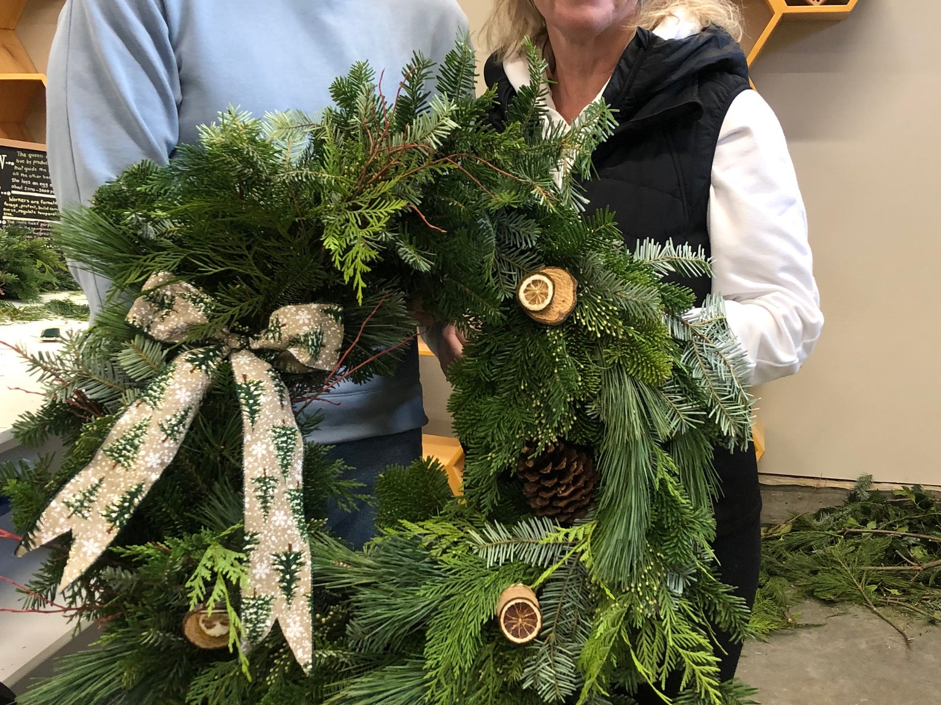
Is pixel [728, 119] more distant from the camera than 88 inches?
nope
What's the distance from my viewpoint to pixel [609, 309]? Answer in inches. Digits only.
54.9
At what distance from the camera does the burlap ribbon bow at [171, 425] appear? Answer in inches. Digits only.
53.6
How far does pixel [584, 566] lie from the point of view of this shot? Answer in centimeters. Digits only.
138.1
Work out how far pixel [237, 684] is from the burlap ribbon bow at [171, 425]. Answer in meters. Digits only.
0.247
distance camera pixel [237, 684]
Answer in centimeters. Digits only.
137.6
